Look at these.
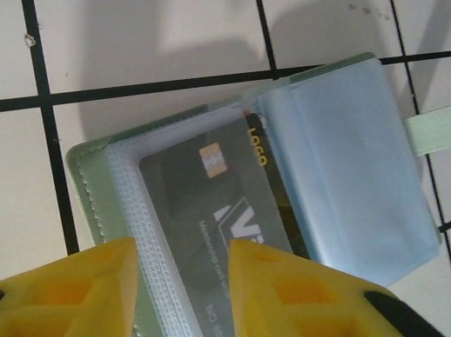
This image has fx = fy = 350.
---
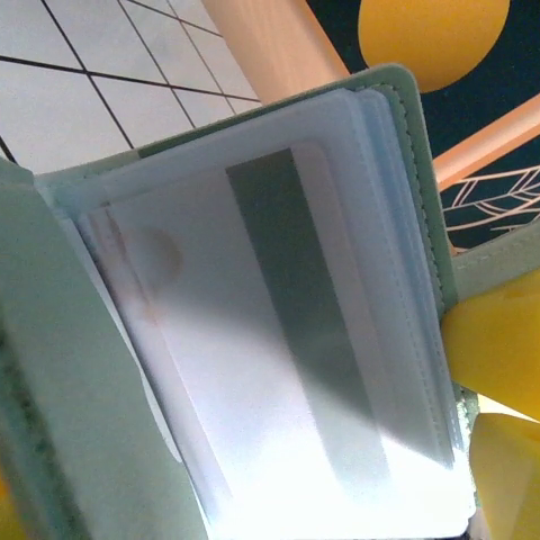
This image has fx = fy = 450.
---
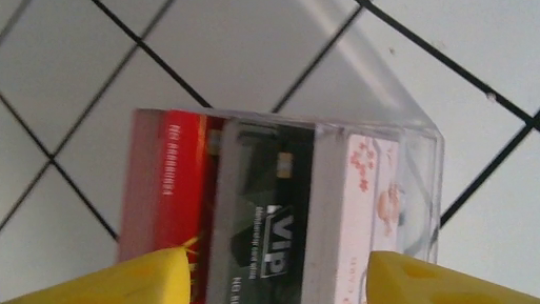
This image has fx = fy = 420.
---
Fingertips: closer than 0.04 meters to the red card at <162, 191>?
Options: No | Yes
No
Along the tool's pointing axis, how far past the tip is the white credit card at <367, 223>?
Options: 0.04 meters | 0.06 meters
0.06 meters
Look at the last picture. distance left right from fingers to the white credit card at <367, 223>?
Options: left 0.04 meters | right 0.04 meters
right 0.04 meters
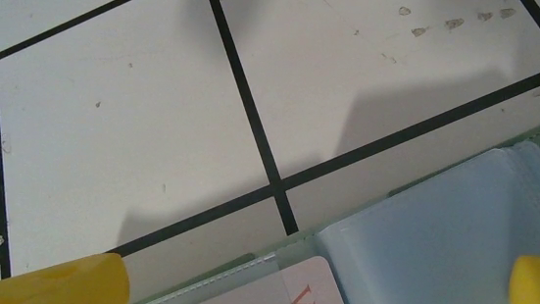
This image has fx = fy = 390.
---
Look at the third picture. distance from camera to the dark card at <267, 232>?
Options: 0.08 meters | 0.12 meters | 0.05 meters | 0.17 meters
0.17 meters
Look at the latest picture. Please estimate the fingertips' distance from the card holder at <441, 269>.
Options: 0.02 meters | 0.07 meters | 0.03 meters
0.03 meters
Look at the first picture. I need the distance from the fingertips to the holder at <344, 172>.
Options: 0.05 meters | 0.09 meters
0.09 meters
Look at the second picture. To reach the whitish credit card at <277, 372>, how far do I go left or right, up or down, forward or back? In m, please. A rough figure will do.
Left 0.00 meters, then up 0.02 meters, then back 0.00 meters
